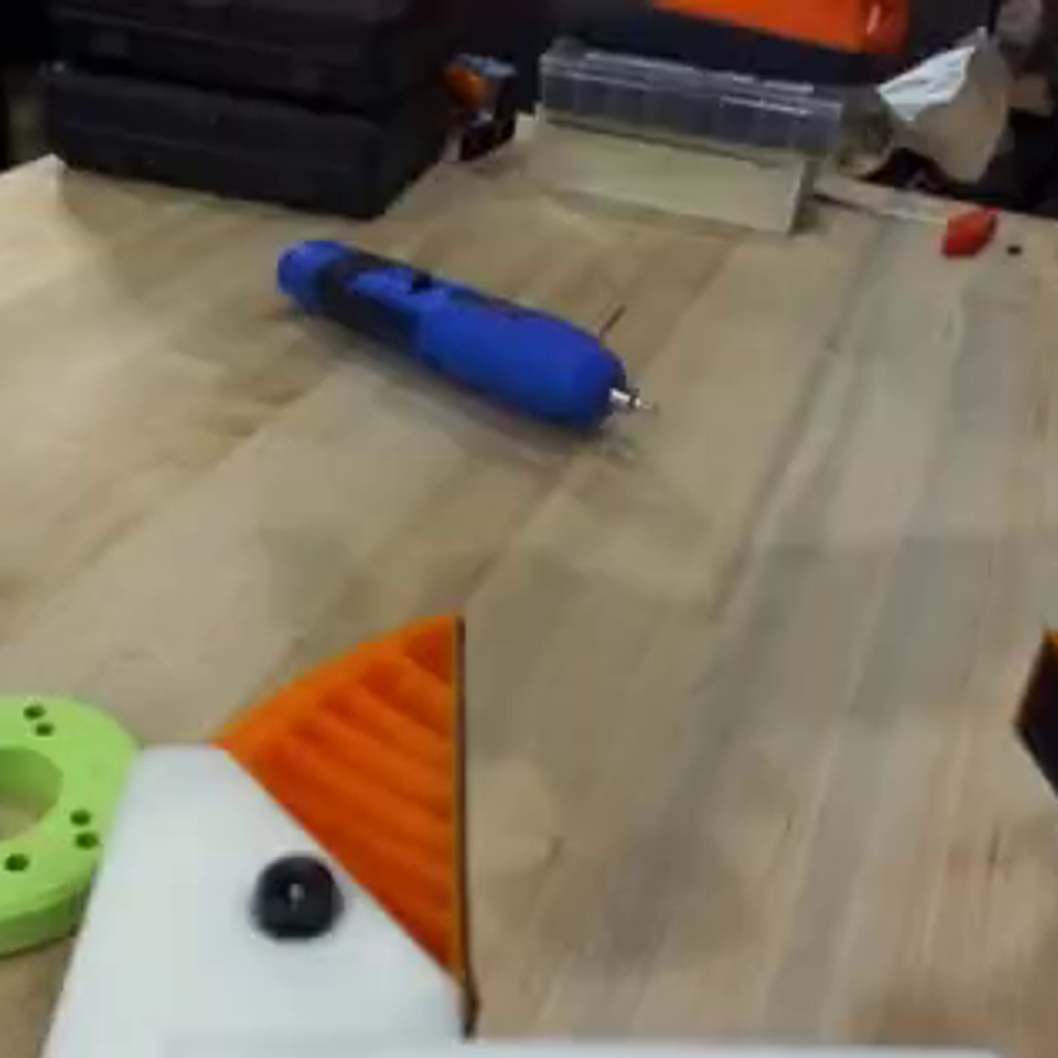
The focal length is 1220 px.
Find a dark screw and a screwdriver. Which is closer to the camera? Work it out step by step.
Dark screw: pixel (299, 902), depth ≈ 13.1 cm
Screwdriver: pixel (490, 346), depth ≈ 57.5 cm
Compare the depths: 13.1 < 57.5
Closer: dark screw
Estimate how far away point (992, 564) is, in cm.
51.9
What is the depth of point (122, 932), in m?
0.13
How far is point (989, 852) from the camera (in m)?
0.39
